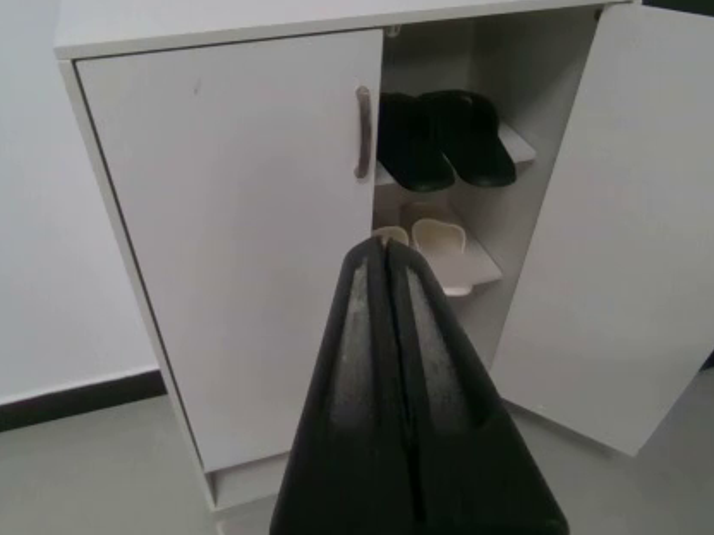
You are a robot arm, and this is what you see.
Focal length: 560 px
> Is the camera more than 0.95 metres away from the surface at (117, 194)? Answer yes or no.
No
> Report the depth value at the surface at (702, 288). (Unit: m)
0.634
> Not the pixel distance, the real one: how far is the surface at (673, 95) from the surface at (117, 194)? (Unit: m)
0.510
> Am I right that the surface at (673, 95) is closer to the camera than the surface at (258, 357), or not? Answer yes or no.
Yes
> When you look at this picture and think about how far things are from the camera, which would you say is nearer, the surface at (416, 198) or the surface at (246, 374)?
surface at (246, 374)
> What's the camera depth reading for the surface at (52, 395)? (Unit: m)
0.947
